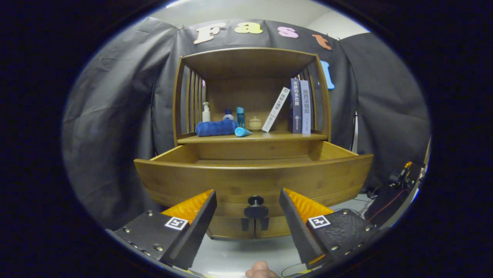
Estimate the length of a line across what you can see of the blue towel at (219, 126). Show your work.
Physical size ≈ 17.2 cm
Edges: (195, 129), (237, 125)
Size in pixels = √((237 − 195)² + (129 − 125)²) = 42 px
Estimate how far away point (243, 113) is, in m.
0.65
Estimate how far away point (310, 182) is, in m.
0.18
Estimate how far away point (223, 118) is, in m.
0.68
